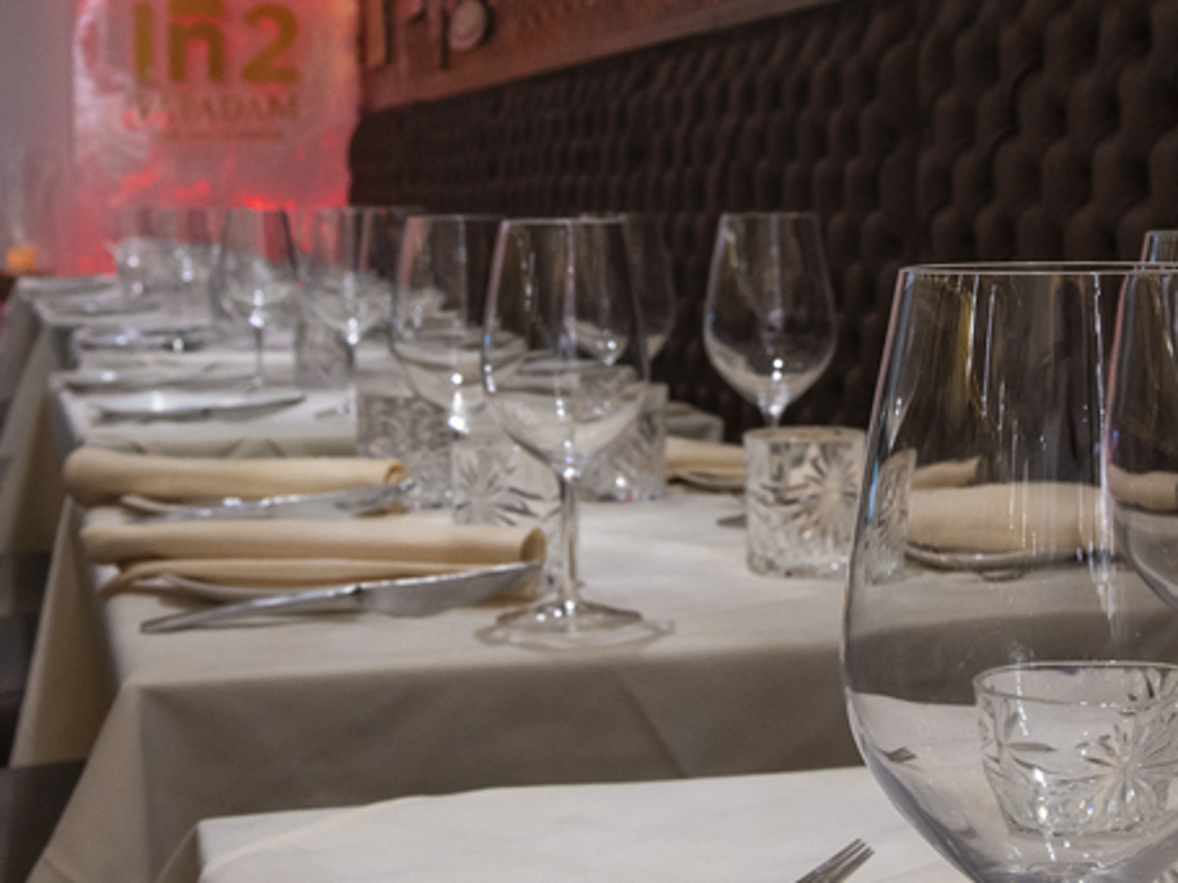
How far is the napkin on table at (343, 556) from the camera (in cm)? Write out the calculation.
Opposite edges: (82, 554), (548, 542)
Actual size ~ 31.8 cm
Apparent size = sqrt((548 - 82)**2 + (554 - 542)**2) = 466 px
Focal length ~ 2070 px
Distance from the camera = focal length * actual size / apparent size = 2070 * 31.8 / 466 = 141.3 cm
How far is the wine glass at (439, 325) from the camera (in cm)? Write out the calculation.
Opposite edges: (471, 216), (453, 432)
Actual size ~ 16.2 cm
Apparent size = sqrt((471 - 453)**2 + (432 - 216)**2) = 217 px
Distance from the camera = focal length * actual size / apparent size = 2070 * 16.2 / 217 = 154.5 cm
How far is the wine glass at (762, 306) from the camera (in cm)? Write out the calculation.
Opposite edges: (773, 212), (773, 428)
Actual size ~ 17.6 cm
Apparent size = 428 - 212 = 216 px
Distance from the camera = focal length * actual size / apparent size = 2070 * 17.6 / 216 = 168.7 cm
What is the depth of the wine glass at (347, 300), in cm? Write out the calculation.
Opposite edges: (384, 206), (352, 374)
Actual size ~ 19.9 cm
Apparent size = sqrt((384 - 352)**2 + (374 - 206)**2) = 171 px
Distance from the camera = focal length * actual size / apparent size = 2070 * 19.9 / 171 = 240.9 cm
